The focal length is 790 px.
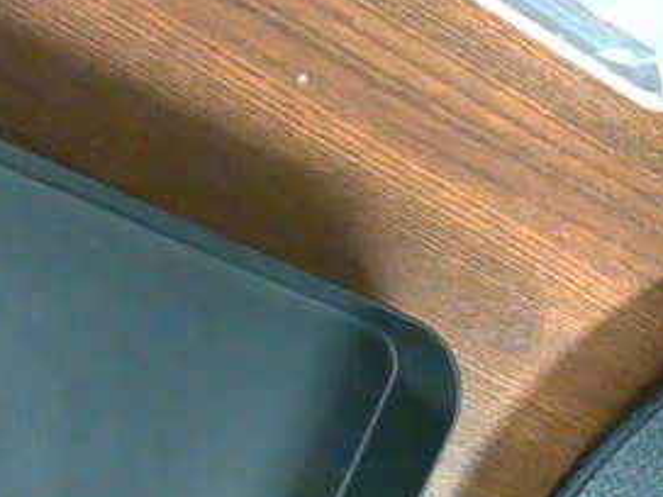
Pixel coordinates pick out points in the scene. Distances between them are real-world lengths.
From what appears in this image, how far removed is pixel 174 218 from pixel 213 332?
0.123 feet

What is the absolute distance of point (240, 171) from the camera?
25.6cm

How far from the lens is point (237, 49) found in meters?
0.253

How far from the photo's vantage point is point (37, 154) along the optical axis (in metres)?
0.248

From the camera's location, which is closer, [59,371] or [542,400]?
[59,371]

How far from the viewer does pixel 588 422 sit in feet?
0.917

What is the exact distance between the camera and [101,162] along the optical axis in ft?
0.822

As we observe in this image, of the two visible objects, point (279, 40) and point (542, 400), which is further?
point (542, 400)

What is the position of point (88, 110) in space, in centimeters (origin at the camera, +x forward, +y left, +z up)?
(24.9, 6.9, 4.0)

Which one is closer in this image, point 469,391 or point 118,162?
point 118,162

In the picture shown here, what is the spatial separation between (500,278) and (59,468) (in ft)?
0.499

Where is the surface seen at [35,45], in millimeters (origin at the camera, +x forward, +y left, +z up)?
(246, 83, 58)

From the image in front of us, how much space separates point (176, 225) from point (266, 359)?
0.166 ft

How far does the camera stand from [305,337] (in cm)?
26.1

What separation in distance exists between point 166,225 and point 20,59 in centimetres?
6.1

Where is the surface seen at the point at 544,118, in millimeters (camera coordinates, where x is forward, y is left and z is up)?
(268, -74, 45)

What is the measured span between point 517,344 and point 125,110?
148 millimetres

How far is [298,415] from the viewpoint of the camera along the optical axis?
26.3 cm

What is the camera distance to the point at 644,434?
0.280 m

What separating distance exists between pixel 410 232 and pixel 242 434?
0.280 ft

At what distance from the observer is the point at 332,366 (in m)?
0.263
